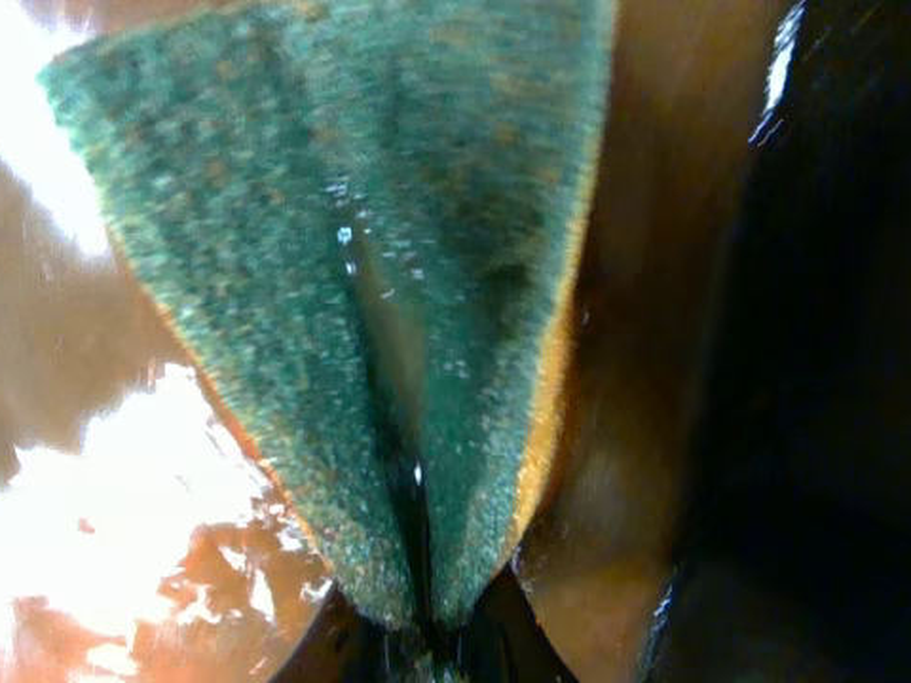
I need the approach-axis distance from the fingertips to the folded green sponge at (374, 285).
1.2 centimetres
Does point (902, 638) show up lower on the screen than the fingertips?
yes
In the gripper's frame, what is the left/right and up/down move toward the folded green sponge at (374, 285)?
0.7 centimetres to the left, 4.1 centimetres up
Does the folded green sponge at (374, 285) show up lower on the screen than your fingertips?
no
